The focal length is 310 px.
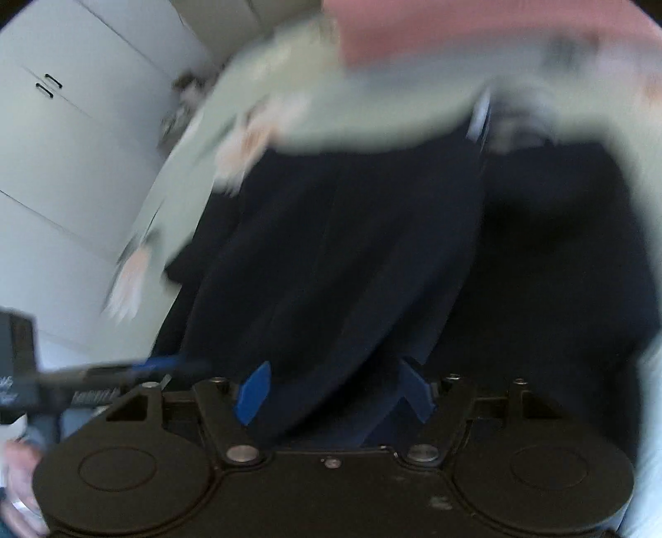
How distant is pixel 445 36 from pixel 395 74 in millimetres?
100

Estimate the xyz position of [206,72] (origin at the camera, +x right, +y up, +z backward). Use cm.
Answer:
(-60.4, 101.2, -110.2)

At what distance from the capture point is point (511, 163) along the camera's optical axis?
7.48 inches

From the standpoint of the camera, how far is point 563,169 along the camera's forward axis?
0.178 metres

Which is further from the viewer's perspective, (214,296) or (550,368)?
(214,296)

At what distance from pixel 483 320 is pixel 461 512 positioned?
16.5cm

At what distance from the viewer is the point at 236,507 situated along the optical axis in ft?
0.127

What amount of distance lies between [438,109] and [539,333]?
26.3 centimetres

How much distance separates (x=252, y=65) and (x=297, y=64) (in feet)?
0.845

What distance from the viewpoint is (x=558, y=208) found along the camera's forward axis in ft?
0.565

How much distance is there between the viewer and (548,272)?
0.554 feet

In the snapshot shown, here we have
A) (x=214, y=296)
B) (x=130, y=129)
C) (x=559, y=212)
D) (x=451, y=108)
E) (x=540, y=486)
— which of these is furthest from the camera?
(x=130, y=129)

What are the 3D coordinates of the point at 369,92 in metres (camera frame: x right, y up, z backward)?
(0.048, 0.268, -0.363)

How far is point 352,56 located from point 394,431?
494mm

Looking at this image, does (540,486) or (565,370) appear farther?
(565,370)

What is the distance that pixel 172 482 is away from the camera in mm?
41

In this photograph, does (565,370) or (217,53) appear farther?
(217,53)

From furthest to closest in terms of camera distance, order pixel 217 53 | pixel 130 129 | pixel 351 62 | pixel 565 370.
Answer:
pixel 130 129 > pixel 217 53 > pixel 351 62 > pixel 565 370

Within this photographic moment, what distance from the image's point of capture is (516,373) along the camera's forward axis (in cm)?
15.9

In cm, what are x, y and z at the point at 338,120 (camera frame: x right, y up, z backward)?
(0.5, 21.6, -36.0)

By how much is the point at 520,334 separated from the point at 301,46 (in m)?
0.777

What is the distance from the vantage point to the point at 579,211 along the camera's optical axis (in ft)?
0.544

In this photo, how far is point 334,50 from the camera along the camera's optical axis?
19.25 inches
